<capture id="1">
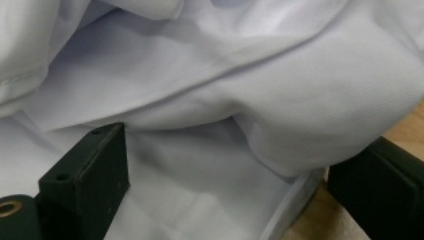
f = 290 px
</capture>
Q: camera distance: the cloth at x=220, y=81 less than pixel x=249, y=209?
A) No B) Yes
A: B) Yes
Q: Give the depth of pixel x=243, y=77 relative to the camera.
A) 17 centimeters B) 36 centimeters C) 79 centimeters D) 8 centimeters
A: D) 8 centimeters
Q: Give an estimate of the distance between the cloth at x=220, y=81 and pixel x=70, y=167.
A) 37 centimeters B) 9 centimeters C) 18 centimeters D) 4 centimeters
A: D) 4 centimeters
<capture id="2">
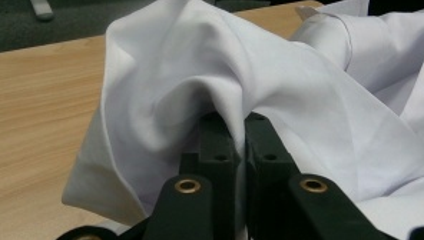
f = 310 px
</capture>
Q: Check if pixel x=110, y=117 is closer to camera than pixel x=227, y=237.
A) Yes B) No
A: B) No
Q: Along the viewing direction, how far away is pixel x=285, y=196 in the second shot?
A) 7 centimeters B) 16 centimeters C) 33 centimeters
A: A) 7 centimeters
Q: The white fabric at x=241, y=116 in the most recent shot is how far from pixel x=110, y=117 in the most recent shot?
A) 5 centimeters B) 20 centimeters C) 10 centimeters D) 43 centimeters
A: A) 5 centimeters
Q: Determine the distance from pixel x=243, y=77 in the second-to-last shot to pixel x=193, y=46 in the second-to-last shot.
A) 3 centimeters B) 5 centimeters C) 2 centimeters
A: C) 2 centimeters
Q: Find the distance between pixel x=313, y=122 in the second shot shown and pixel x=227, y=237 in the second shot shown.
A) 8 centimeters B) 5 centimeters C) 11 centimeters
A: A) 8 centimeters
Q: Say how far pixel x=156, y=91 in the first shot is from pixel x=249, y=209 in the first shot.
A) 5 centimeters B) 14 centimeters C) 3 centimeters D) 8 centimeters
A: A) 5 centimeters
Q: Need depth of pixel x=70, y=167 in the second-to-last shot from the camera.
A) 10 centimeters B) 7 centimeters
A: B) 7 centimeters
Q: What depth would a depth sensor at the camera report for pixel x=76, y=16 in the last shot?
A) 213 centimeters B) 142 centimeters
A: B) 142 centimeters
